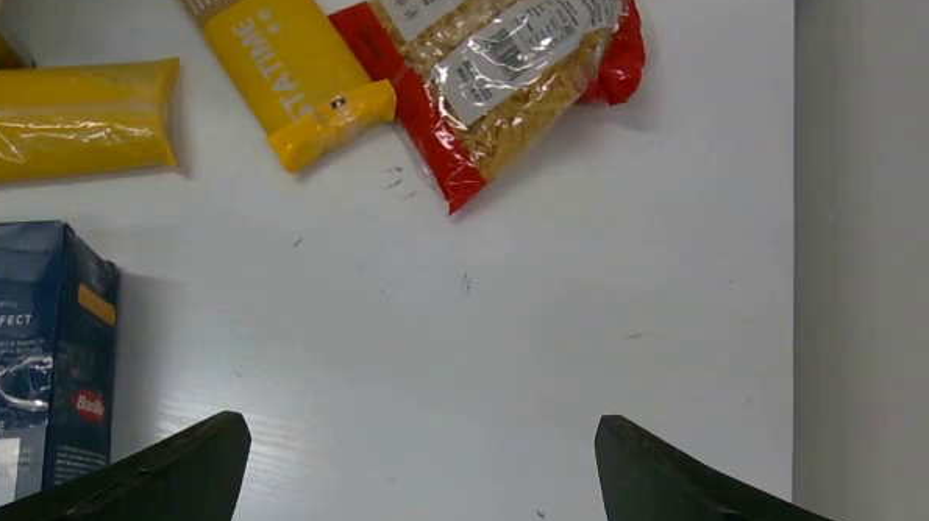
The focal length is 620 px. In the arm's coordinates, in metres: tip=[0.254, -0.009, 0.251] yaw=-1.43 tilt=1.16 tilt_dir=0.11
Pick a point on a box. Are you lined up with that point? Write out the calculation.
Box: at (21, 294)
Spot straight below the gripper: (410, 489)
Gap right in the picture ≈ -0.209 m
Gap up in the picture ≈ 0.093 m
Picture right, in the arm's axes = (cos(yaw), sin(yaw)) = (cos(-1.43), sin(-1.43)) = (0.140, -0.990)
Picture up, in the arm's axes = (-sin(yaw), cos(yaw)) = (0.990, 0.140)
Move = gap right × picture right + gap up × picture up = -0.209 × (0.140, -0.990) + 0.093 × (0.990, 0.140) = (0.063, 0.220) m
Goal = tip + move = (0.254, -0.009) + (0.063, 0.220) = (0.317, 0.211) m
Length of the move = √(0.063² + 0.220²) = 0.229 m
Lined up (within 0.02 m)? 0.229 ≥ 0.02, so no
